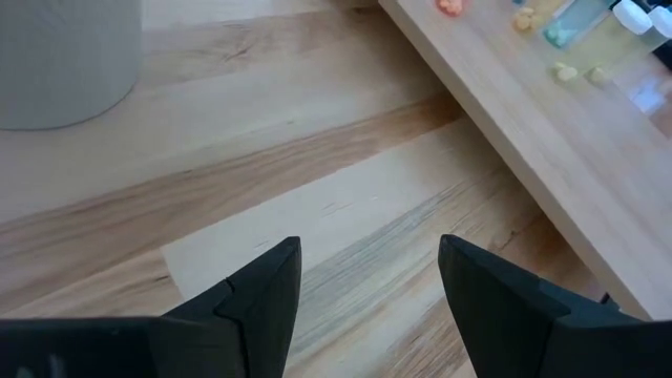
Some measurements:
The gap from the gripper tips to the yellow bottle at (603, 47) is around 12 inches.
